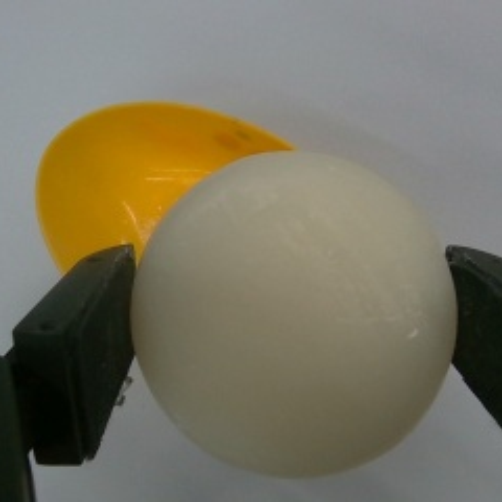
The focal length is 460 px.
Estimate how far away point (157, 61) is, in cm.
21.1
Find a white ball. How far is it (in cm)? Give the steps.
Location: (293, 298)
Endpoints: (132, 314), (454, 314)
Size in pixels = 454 − 132 = 322 px
Actual size ≈ 6.3 cm
Distance from the camera = focal length × actual size ÷ size in pixels = 460 × 6.3 ÷ 322 = 9.0 cm
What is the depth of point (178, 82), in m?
0.207
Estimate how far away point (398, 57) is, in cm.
19.0
